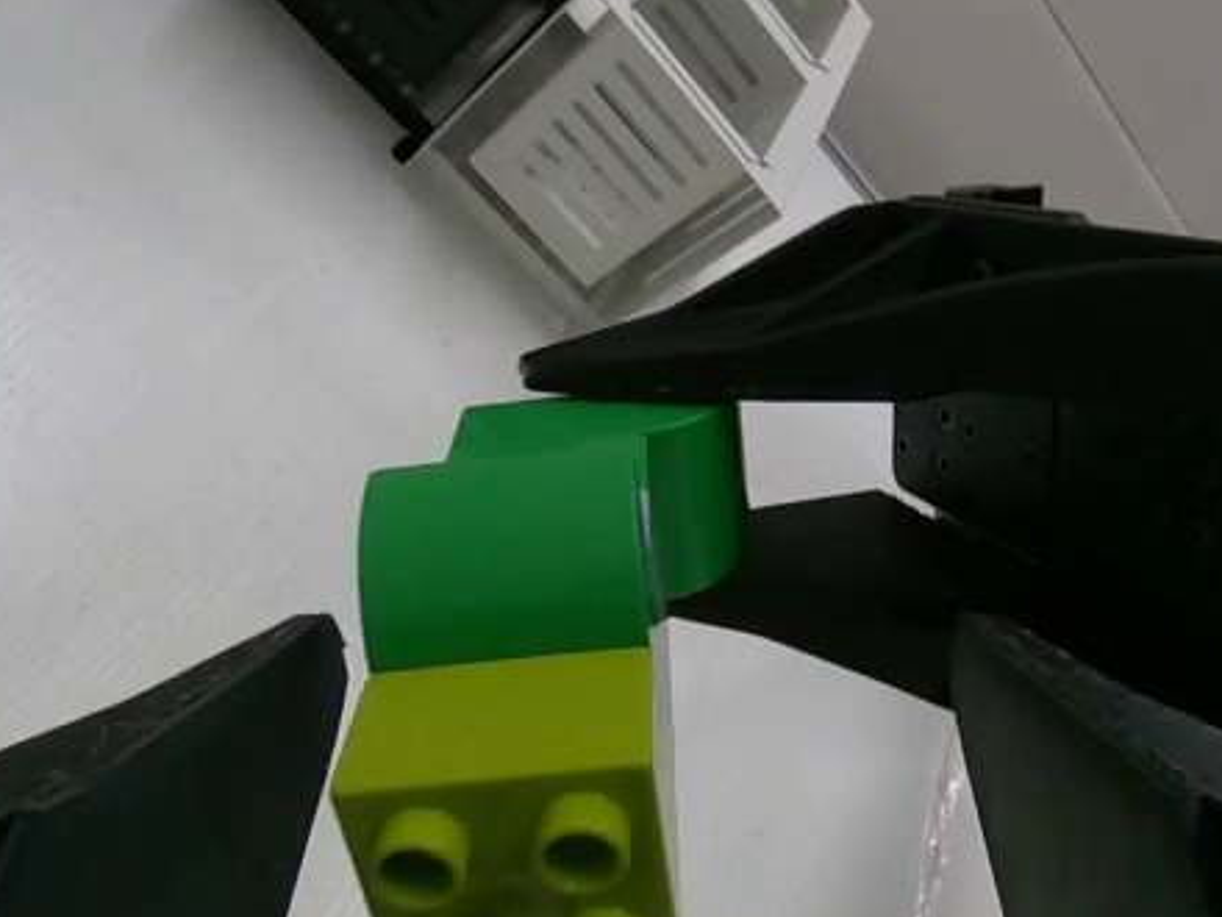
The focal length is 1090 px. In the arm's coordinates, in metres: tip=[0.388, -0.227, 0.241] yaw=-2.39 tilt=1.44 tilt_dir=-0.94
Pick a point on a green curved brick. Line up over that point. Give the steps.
Green curved brick: pixel (492, 557)
Spot straight below the gripper: (120, 878)
Gap right in the image ≈ -0.032 m (measured in the arm's xy plane; from this camera angle, the point appears right of the landing spot)
Gap up in the image ≈ -0.003 m
Image right, in the arm's axes = (cos(yaw), sin(yaw)) = (cos(-2.39), sin(-2.39)) = (-0.731, -0.683)
Image up, in the arm's axes = (-sin(yaw), cos(yaw)) = (0.683, -0.731)
Move = gap right × image right + gap up × image up = -0.032 × (-0.731, -0.683) + (-0.003) × (0.683, -0.731) = (0.021, 0.024) m
Goal = tip + move = (0.388, -0.227) + (0.021, 0.024) = (0.409, -0.203) m
Length of the move = √(0.021² + 0.024²) = 0.032 m
Already lined up (within 0.02 m)? 0.032 ≥ 0.02, so no
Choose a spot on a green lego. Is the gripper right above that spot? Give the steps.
Green lego: pixel (504, 807)
Spot straight below the gripper: (120, 878)
Gap right in the image ≈ -0.030 m (measured in the arm's xy plane; from this camera angle, the point appears right of the landing spot)
Gap up in the image ≈ -0.031 m (measured in the arm's xy plane; from this camera angle, the point appears above the landing spot)
Image right, in the arm's axes = (cos(yaw), sin(yaw)) = (cos(-2.39), sin(-2.39)) = (-0.731, -0.683)
Image up, in the arm's axes = (-sin(yaw), cos(yaw)) = (0.683, -0.731)
Move = gap right × image right + gap up × image up = -0.030 × (-0.731, -0.683) + (-0.031) × (0.683, -0.731) = (0.001, 0.043) m
Goal = tip + move = (0.388, -0.227) + (0.001, 0.043) = (0.389, -0.184) m
Length of the move = √(0.001² + 0.043²) = 0.043 m
Lined up (within 0.02 m)? 0.043 ≥ 0.02, so no
